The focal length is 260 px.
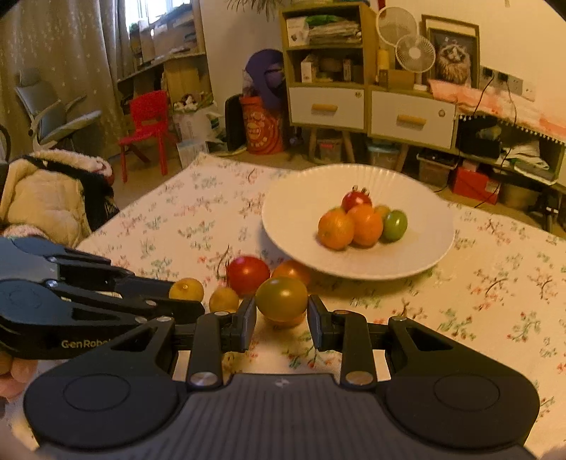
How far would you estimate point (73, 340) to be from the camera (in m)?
0.07

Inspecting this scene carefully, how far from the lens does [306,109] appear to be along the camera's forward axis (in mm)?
1102

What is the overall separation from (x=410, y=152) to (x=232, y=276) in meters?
1.10

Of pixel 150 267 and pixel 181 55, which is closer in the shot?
pixel 150 267

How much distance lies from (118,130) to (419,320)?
2.39 meters

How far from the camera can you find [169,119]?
149.7 centimetres

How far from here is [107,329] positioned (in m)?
0.09

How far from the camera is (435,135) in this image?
86.8 cm

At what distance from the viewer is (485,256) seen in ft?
0.78

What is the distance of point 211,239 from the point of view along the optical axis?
0.31 m

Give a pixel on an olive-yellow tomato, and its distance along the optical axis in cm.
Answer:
(281, 298), 14.1 cm

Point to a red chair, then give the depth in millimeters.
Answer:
(147, 124), 1430 millimeters

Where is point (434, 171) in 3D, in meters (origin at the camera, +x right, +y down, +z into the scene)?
(0.669, -0.304, 0.976)

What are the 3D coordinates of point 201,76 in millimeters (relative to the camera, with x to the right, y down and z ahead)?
(-576, -1195, 1585)

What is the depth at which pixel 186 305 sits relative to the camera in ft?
0.50

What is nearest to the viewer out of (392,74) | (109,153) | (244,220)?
(244,220)

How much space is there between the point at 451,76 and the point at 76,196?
1461 millimetres

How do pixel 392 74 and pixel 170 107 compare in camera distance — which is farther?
pixel 170 107

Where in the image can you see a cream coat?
(46,198)

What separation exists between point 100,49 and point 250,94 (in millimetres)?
1501
